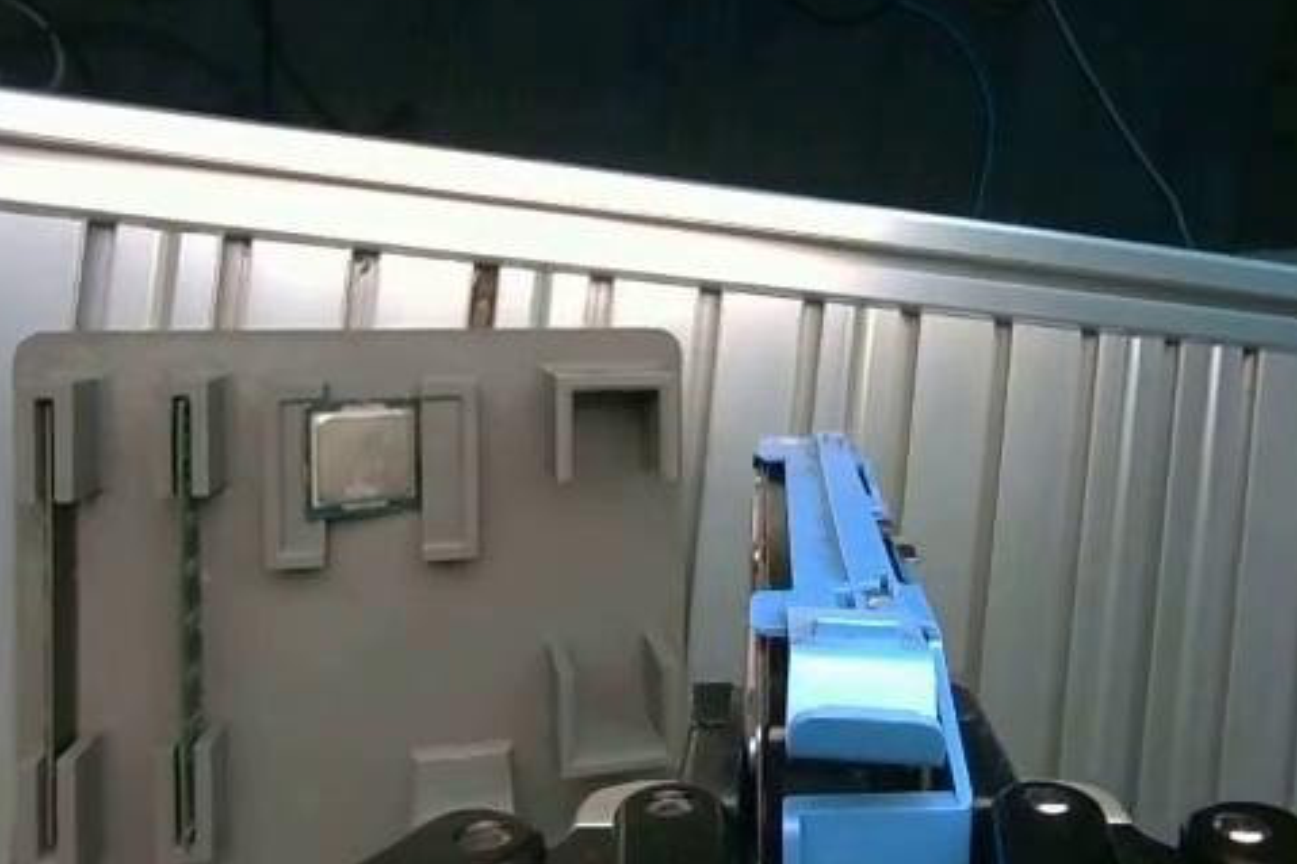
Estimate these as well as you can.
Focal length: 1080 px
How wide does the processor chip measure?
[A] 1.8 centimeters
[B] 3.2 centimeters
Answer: B
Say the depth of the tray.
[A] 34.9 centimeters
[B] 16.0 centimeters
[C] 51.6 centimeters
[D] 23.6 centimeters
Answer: A
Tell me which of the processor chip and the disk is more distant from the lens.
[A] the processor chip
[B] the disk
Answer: A
